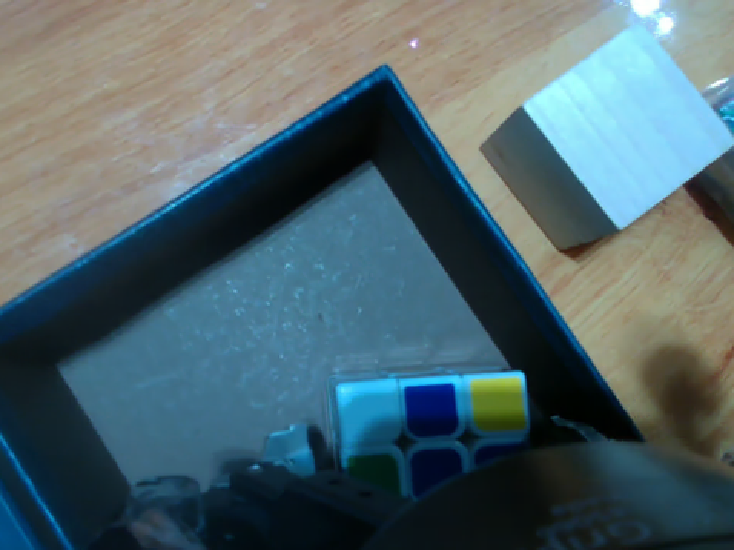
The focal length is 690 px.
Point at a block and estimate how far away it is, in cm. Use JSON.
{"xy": [616, 132], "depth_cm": 21.8}
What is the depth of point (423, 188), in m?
0.227
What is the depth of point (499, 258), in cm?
20.0
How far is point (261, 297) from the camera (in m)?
0.260
